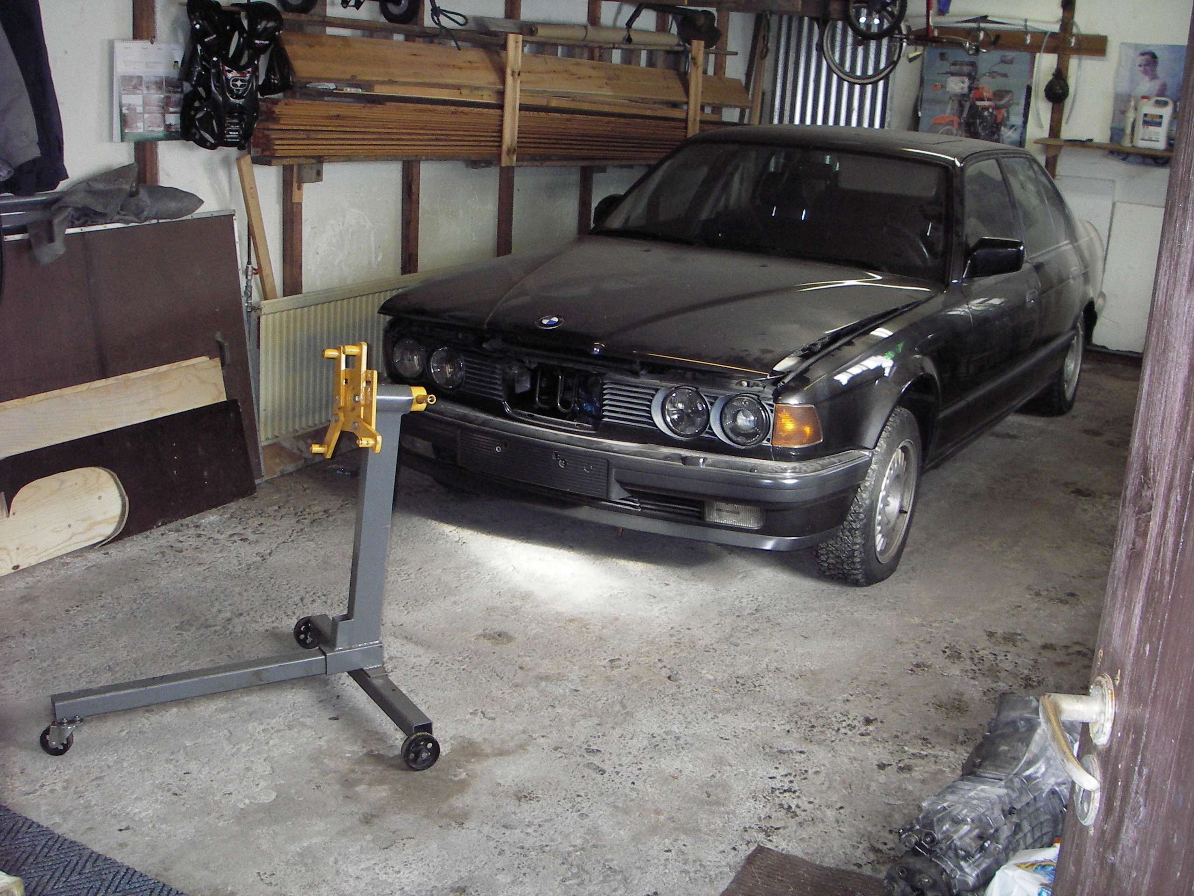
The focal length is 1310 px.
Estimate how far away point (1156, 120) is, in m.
7.483
